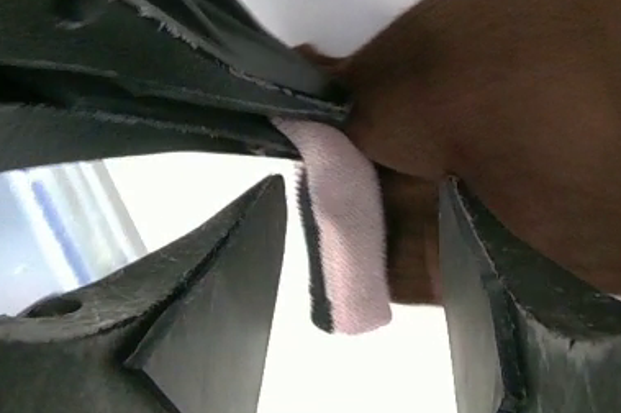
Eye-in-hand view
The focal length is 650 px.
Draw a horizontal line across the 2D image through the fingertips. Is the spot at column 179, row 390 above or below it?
In the 2D image, the spot at column 179, row 390 is below the fingertips.

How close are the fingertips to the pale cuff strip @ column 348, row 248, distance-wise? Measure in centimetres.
2.4 cm in a straight line.

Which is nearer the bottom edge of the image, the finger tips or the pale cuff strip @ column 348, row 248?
The pale cuff strip @ column 348, row 248 is closer to the bottom edge than the finger tips.

